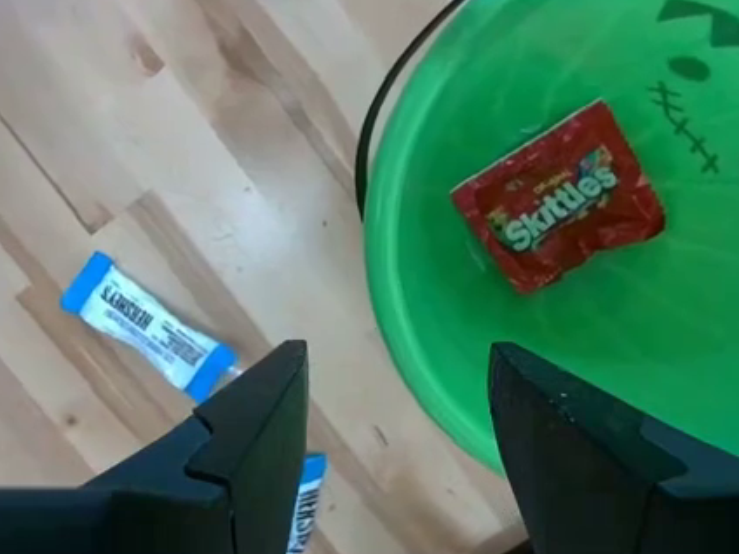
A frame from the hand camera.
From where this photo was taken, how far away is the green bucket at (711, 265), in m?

About 0.243 meters from the camera.

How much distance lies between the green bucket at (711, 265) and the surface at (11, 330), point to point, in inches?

Straight line: 13.9 inches.

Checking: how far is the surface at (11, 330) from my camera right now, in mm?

It's 310 millimeters away.

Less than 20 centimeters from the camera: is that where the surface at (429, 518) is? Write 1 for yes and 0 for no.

0

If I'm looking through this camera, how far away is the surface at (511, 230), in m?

I'd say 0.283 meters.

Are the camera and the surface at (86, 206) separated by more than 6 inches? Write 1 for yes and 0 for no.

1

